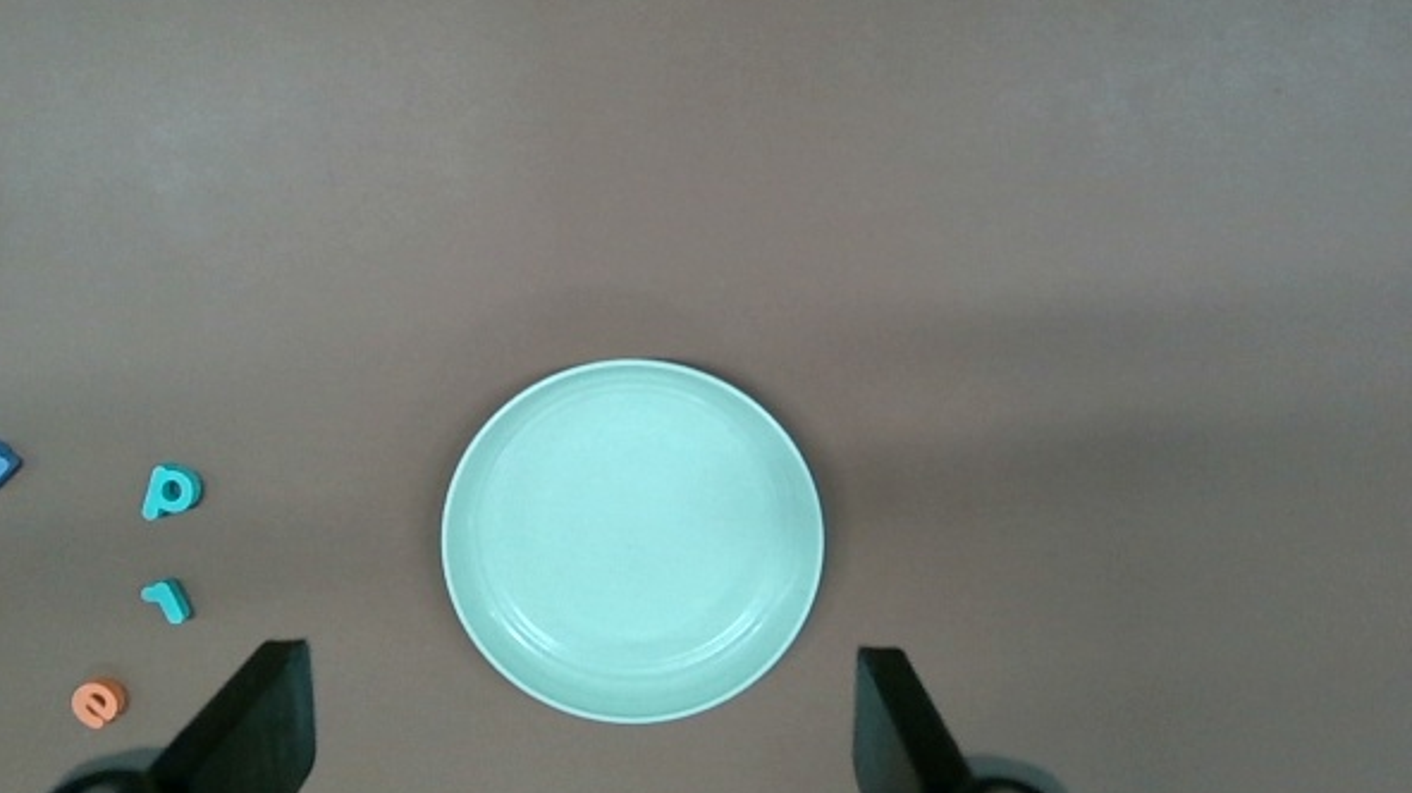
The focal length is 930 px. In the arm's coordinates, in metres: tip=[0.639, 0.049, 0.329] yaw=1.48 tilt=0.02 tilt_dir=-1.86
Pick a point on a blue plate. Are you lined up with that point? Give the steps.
Blue plate: at (634, 531)
Where the gripper would land: (640, 377)
Error right in the picture ≈ -0.005 m
Error up in the picture ≈ -0.087 m
Picture right, in the arm's axes = (cos(yaw), sin(yaw)) = (cos(1.48), sin(1.48)) = (0.091, 0.996)
Picture up, in the arm's axes = (-sin(yaw), cos(yaw)) = (-0.996, 0.091)
Move = error right × picture right + error up × picture up = -0.005 × (0.091, 0.996) + (-0.087) × (-0.996, 0.091) = (0.086, -0.013) m
Goal = tip + move = (0.639, 0.049) + (0.086, -0.013) = (0.725, 0.036) m
Distance to move = √(0.086² + (-0.013)²) = 0.087 m
Lined up (within 0.02 m)? 0.087 ≥ 0.02, so no
